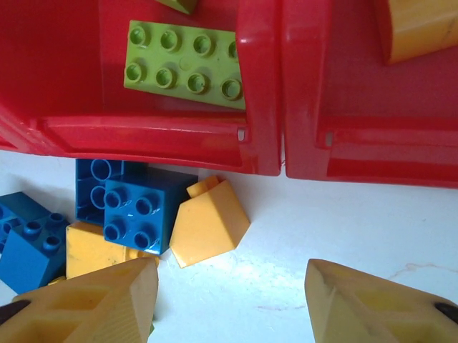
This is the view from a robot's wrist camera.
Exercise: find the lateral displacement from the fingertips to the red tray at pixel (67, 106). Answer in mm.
82 mm left
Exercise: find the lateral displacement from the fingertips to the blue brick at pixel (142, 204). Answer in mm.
41 mm left
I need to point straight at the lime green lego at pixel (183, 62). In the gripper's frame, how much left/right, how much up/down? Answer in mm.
22 mm left, 59 mm up
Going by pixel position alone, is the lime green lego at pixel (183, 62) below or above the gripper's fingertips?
above
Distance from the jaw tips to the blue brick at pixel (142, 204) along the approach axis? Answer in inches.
1.5 in
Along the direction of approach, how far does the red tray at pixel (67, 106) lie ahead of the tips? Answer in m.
0.069 m
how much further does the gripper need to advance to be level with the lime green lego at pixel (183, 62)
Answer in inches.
2.6 in
